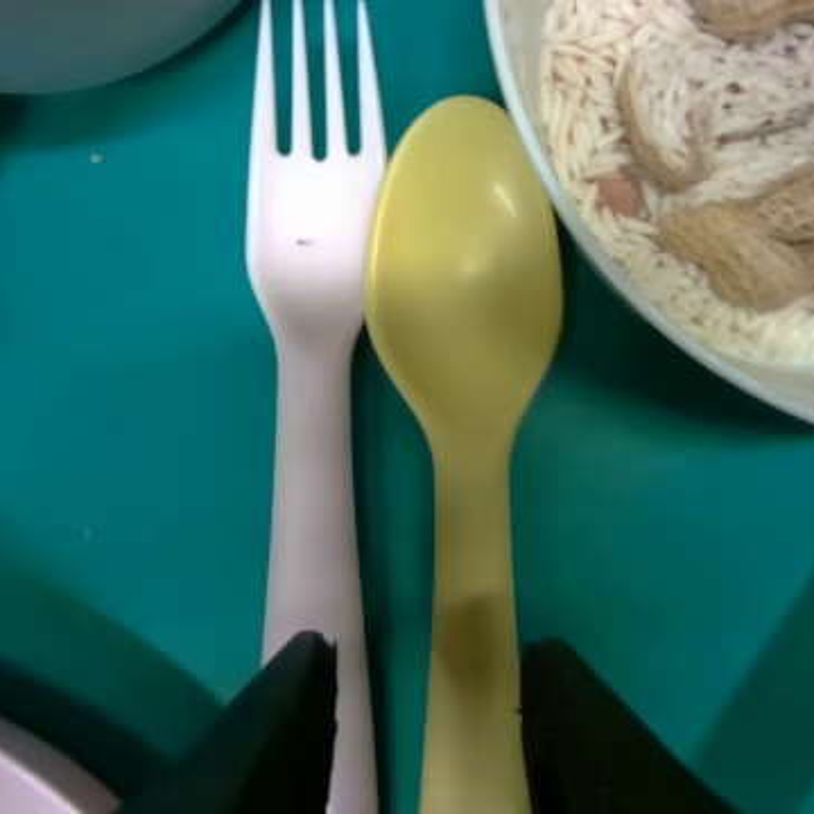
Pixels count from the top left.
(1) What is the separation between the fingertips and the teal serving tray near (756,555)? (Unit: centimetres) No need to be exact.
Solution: 7
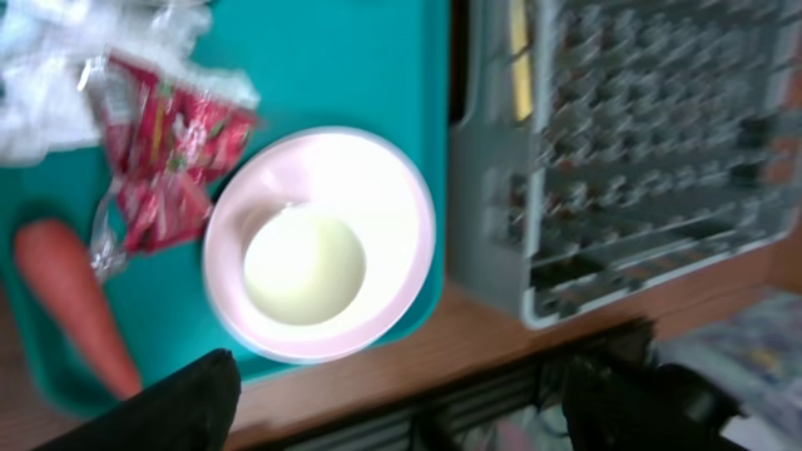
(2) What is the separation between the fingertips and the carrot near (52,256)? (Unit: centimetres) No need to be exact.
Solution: 25
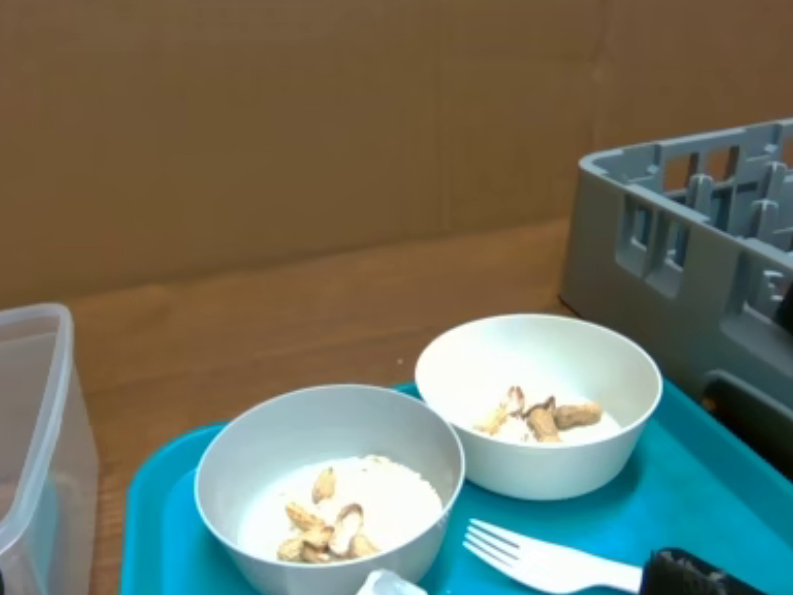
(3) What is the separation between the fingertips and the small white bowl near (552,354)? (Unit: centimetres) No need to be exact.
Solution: 34
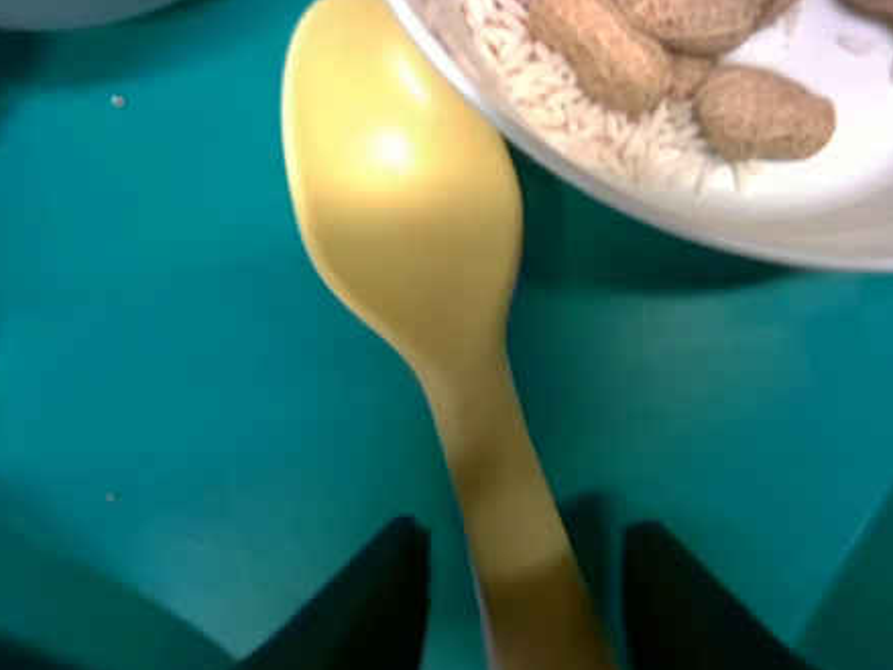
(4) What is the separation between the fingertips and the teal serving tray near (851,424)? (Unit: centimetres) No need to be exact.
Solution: 6
